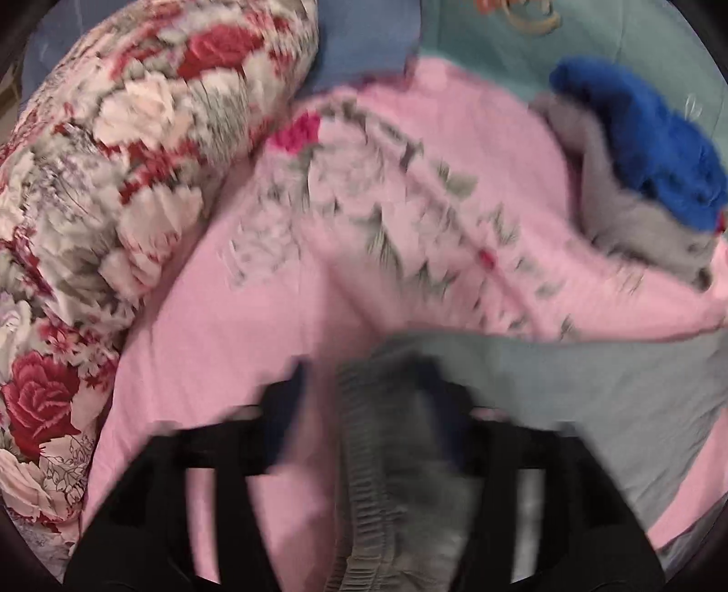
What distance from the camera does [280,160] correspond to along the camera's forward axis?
212 millimetres

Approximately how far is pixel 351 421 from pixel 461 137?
24.8 cm

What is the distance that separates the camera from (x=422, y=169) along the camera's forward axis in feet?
0.666

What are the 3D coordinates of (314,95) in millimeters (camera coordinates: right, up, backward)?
(-55, 218, -256)

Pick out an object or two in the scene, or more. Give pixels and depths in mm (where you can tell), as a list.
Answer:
- red-and-cream rose-patterned pillow (114,182)
- gathered elastic waistband (369,456): 127 mm

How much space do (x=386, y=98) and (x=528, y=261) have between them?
220 mm

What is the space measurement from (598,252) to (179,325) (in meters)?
0.316

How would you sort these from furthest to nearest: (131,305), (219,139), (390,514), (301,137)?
(301,137) → (219,139) → (131,305) → (390,514)

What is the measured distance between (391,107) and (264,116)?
12.9 centimetres

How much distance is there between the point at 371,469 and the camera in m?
0.124

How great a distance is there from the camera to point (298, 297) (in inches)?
6.55

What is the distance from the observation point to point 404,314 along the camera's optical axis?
0.165 metres

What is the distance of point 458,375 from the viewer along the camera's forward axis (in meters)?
0.147

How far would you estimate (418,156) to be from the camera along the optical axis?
0.687 ft

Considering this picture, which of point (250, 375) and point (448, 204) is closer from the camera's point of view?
point (250, 375)

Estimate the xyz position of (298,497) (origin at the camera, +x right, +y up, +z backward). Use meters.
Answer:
(-0.035, -0.110, -0.118)

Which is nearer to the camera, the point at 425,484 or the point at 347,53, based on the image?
the point at 425,484

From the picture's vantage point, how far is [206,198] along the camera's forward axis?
0.185 meters
